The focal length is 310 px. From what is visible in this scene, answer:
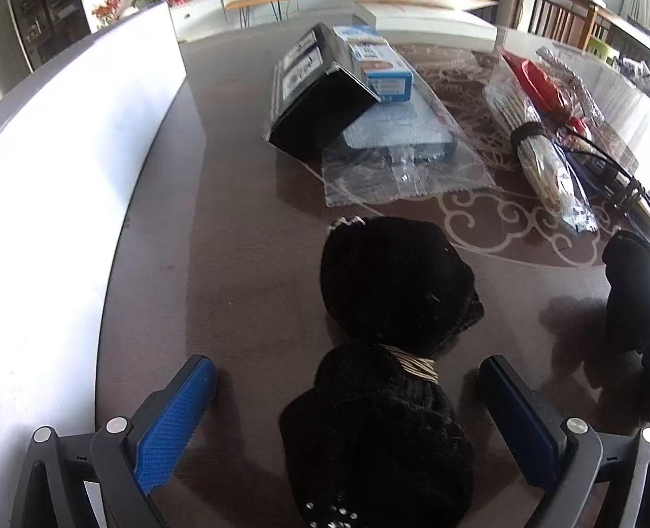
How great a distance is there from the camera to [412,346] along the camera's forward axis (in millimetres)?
95

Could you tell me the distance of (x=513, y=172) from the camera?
0.173 m

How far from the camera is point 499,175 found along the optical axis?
0.172 metres

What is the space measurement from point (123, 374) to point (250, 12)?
2.849 meters

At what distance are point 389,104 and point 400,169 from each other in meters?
0.065

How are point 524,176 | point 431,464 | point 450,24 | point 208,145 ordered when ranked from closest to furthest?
point 431,464
point 524,176
point 208,145
point 450,24

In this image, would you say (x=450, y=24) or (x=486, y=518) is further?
(x=450, y=24)

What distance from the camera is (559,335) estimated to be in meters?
0.115

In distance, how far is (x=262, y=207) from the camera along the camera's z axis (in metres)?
0.164

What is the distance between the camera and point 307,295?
13.4 centimetres

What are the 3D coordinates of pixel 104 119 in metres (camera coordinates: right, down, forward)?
(-0.129, -0.083, 0.133)

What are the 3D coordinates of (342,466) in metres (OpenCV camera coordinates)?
(0.004, 0.053, 0.070)

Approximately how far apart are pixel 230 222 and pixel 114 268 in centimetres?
7.5

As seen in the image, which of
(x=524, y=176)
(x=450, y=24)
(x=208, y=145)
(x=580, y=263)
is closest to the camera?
(x=580, y=263)

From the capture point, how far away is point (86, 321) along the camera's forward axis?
11.6 centimetres

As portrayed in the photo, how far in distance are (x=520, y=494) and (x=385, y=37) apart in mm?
459

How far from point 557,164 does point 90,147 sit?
10.11 inches

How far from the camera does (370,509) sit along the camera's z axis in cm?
6.1

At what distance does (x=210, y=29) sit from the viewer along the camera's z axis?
1975mm

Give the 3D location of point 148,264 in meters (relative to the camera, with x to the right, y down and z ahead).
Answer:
(-0.095, 0.000, 0.149)

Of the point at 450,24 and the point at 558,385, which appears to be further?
the point at 450,24

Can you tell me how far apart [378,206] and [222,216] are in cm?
8.4
